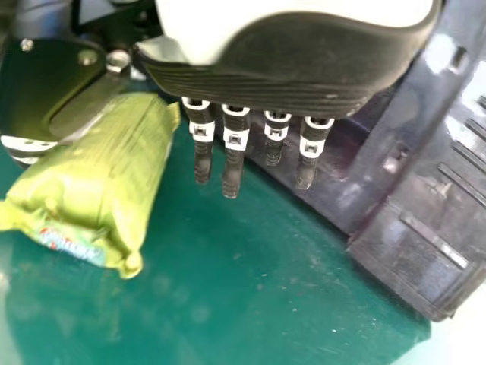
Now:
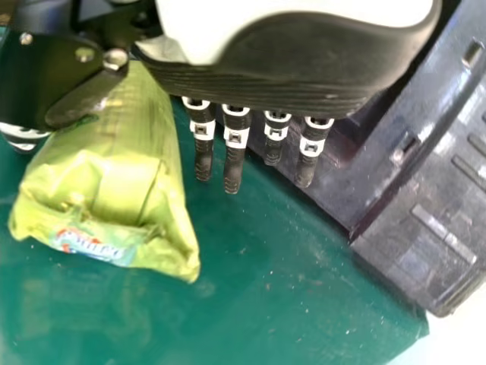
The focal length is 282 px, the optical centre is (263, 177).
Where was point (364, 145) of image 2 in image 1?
[358, 155]
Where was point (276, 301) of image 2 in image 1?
[265, 299]
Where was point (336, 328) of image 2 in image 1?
[322, 326]
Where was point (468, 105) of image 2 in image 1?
[453, 113]
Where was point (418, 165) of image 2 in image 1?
[408, 173]
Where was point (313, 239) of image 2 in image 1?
[311, 245]
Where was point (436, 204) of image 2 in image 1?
[425, 211]
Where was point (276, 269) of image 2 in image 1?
[269, 272]
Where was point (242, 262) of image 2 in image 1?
[238, 265]
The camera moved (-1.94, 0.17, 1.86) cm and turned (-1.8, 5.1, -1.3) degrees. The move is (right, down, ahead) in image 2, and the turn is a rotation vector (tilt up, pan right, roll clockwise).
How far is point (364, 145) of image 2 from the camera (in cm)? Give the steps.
In image 1: (358, 155)
Lens distortion: small
With the camera's turn undone = (358, 155) rotated by (1.8, -5.1, 1.3) degrees = (332, 149)
Disparity in x = 332 - 364 = -32 px
Pixels from centre = 332 - 263 = 69 px
Depth = (focal length * move right - pixels from centre * move ahead) / disparity = (282 * (-1.94) - 69 * 1.86) / (-32) = (-547.08 - 128.34) / (-32) = -675.42 / (-32) = 21.1 cm
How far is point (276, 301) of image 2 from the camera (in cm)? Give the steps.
In image 1: (265, 299)
Lens distortion: too large to triangulate
Depth ≈ 13.0 cm
